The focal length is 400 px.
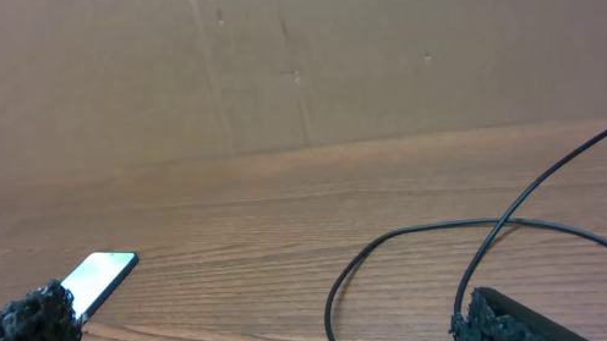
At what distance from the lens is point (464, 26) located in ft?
1.744

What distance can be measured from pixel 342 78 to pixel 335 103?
40mm

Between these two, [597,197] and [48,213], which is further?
[48,213]

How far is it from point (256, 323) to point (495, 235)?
0.232 m

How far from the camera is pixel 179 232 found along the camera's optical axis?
0.501 m

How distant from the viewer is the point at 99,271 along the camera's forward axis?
44.3 centimetres

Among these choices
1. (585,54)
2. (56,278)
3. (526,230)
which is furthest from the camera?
(585,54)

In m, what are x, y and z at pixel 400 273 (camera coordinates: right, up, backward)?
(0.086, -0.091, -0.362)

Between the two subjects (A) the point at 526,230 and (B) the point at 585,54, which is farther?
(B) the point at 585,54

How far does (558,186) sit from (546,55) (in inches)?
7.85

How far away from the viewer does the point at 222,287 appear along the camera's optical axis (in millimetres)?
391

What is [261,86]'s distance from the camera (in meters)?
0.631

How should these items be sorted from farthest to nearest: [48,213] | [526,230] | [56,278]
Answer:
[48,213]
[56,278]
[526,230]

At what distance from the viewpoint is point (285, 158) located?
2.080 feet

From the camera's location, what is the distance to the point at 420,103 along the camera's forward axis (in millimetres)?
590

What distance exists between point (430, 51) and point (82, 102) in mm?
617

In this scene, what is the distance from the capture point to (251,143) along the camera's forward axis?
2.235 ft

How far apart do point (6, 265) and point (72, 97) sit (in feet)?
1.121

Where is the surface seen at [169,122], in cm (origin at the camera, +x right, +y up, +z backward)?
(-24.2, 8.6, -70.0)

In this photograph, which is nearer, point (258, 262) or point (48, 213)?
point (258, 262)

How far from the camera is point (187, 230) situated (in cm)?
50.0

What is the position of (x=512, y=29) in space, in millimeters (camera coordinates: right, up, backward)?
(267, 181, -522)

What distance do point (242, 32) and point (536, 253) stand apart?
0.475 m
